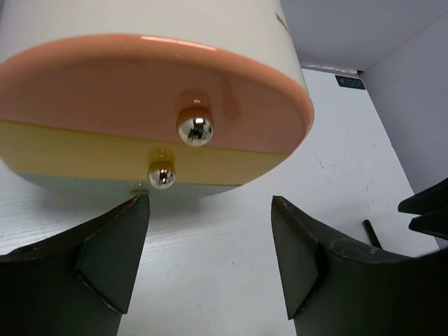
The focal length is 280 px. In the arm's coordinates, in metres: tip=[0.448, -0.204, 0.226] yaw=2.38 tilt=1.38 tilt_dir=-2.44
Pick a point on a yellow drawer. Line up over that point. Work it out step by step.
Yellow drawer: at (70, 150)
Going straight down, the gripper lands at: (130, 257)
Error right in the image ≈ -0.076 m
Error up in the image ≈ 0.044 m
Image right, in the arm's axes = (cos(yaw), sin(yaw)) = (cos(2.38), sin(2.38)) = (-0.724, 0.690)
Image up, in the arm's axes = (-sin(yaw), cos(yaw)) = (-0.690, -0.724)
Move = error right × image right + error up × image up = -0.076 × (-0.724, 0.690) + 0.044 × (-0.690, -0.724) = (0.025, -0.084) m
Goal = tip + move = (0.448, -0.204) + (0.025, -0.084) = (0.473, -0.288) m
Length of the move = √(0.025² + (-0.084)²) = 0.088 m
Already lined up (within 0.02 m)? 0.088 ≥ 0.02, so no
